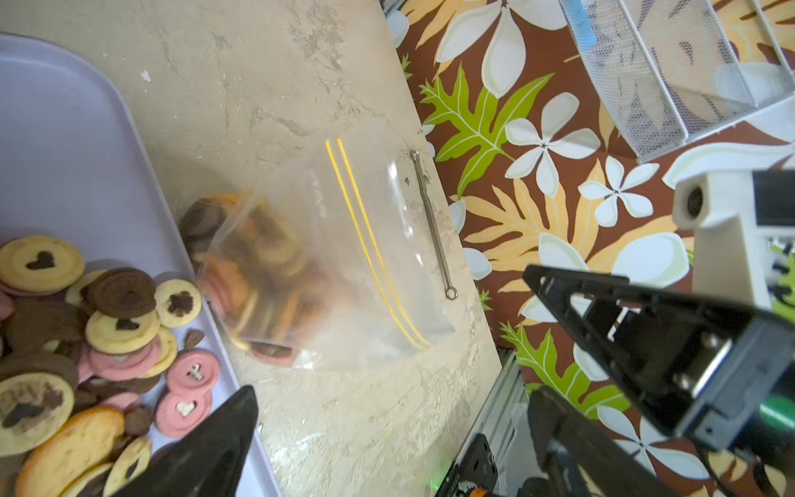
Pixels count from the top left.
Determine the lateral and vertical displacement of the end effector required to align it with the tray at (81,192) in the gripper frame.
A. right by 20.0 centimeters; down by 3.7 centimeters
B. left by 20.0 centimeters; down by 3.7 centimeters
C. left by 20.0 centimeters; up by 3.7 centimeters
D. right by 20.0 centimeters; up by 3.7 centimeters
C
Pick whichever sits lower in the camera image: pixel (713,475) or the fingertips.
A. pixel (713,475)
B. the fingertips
A
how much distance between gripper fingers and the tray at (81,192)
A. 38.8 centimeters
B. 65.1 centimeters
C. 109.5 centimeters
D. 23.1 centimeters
D
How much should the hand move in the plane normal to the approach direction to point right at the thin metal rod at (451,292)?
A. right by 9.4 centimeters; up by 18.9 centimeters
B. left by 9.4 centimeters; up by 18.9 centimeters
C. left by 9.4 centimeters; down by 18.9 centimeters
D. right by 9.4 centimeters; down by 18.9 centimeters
D
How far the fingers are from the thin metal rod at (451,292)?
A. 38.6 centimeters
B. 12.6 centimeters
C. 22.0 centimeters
A
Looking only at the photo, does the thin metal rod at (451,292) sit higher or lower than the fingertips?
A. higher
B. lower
A
